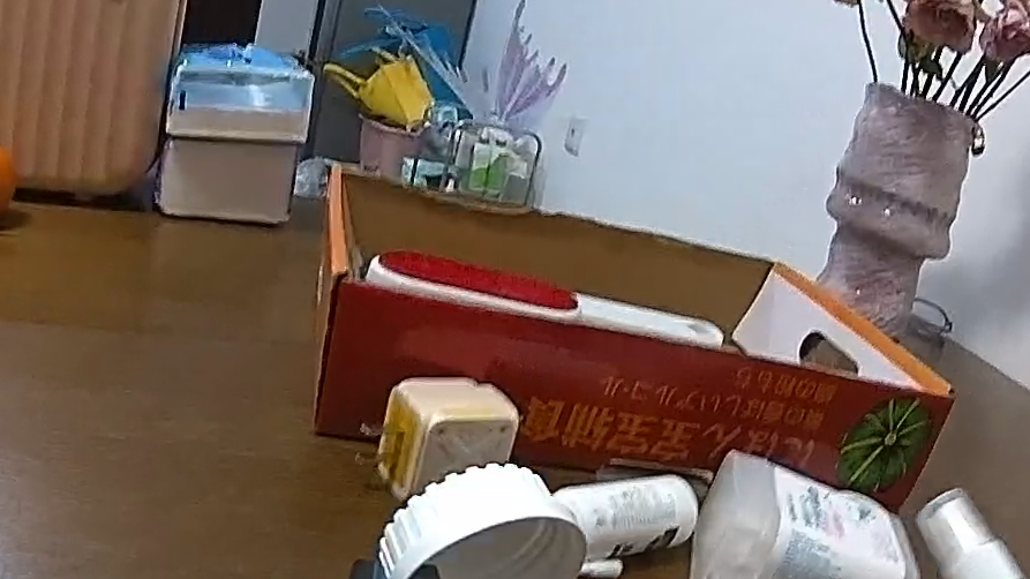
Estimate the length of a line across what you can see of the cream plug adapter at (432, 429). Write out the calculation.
Actual span: about 5.5 cm
Endpoints: (377, 450), (510, 400)
Apparent span = sqrt((510 - 377)^2 + (450 - 400)^2) = 142 px
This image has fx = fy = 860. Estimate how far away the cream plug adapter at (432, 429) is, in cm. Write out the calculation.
Distance from the camera = focal length * actual span / apparent span = 860 * 5.5 / 142 = 33.3 cm
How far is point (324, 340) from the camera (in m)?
0.346
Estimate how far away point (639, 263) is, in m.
0.575
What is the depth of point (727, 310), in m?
0.594
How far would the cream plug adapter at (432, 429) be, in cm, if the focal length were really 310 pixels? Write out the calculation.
Distance from the camera = focal length * actual span / apparent span = 310 * 5.5 / 142 = 12.0 cm
